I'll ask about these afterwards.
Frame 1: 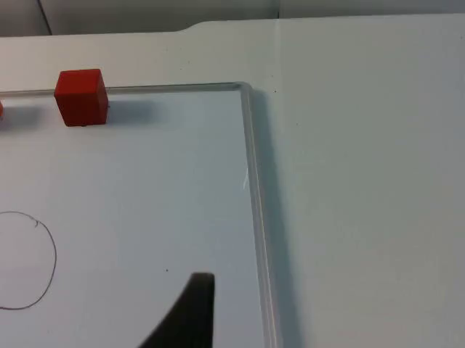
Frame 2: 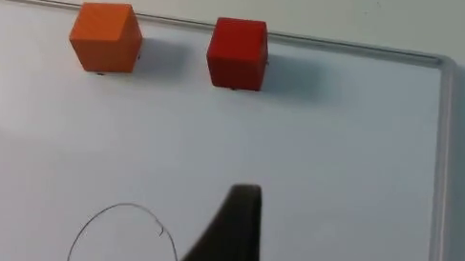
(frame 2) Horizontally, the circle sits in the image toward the left.
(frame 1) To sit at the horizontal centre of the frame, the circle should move right.
